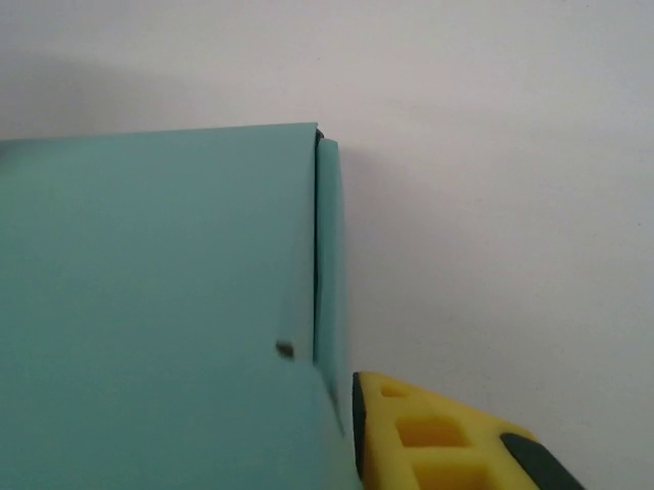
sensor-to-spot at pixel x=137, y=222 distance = 13 centimeters
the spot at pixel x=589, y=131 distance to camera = 18 centimeters
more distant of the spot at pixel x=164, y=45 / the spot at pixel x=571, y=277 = the spot at pixel x=164, y=45
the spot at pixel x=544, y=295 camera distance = 14 centimeters
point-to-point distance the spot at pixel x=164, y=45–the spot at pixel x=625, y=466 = 27 centimeters
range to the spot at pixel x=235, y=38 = 22 centimeters
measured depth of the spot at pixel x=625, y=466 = 11 centimeters
